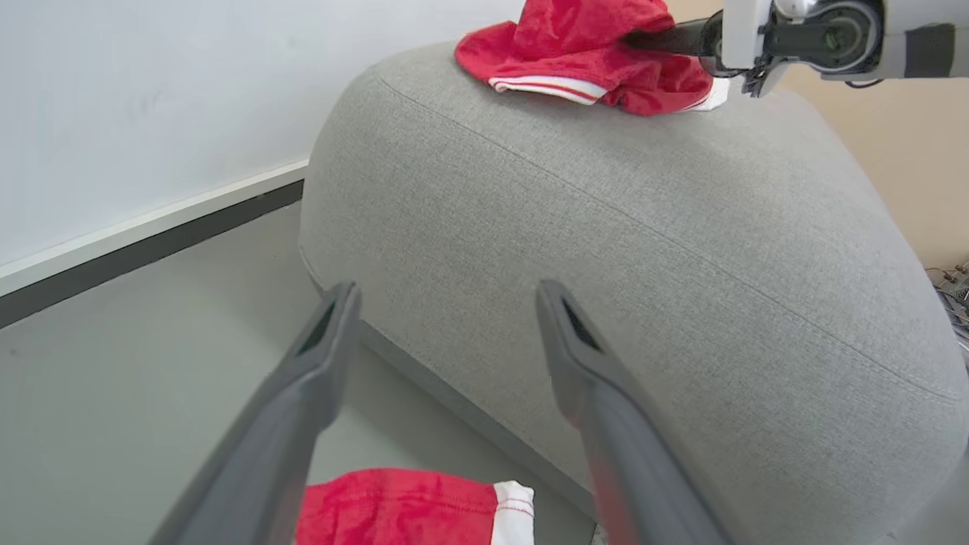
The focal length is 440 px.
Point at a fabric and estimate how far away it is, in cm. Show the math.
Pixel: (558, 54)
Edge pixels: (497, 89), (666, 11)
Size in pixels = sqrt((666 - 497)**2 + (89 - 11)**2) = 186 px
True size ~ 13.4 cm
Distance from the camera = focal length * true size / size in pixels = 440 * 13.4 / 186 = 31.7 cm
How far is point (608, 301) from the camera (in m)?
0.300
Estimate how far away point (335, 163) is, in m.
0.386
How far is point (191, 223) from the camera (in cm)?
57.0
